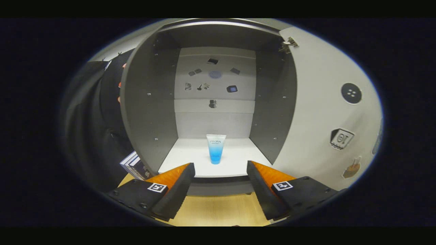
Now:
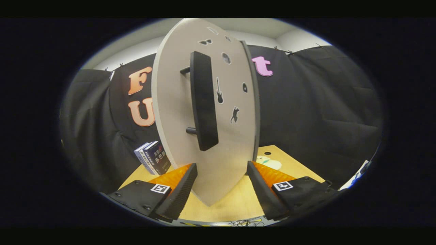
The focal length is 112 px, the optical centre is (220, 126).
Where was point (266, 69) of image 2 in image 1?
hidden
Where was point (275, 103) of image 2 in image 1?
hidden
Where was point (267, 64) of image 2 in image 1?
hidden
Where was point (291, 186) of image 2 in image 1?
on the gripper
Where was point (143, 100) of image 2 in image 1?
hidden
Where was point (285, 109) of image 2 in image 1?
hidden
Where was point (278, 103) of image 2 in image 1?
hidden
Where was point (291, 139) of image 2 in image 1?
hidden
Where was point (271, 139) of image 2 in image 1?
hidden
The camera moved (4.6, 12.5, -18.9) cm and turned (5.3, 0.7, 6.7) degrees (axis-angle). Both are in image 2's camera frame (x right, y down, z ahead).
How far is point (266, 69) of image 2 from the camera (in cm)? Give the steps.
Match in image 1: hidden, so can't triangulate
Depth by eye ≈ 90.9 cm
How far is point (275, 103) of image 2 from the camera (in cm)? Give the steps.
Match in image 1: hidden, so can't triangulate
Depth by eye ≈ 97.6 cm
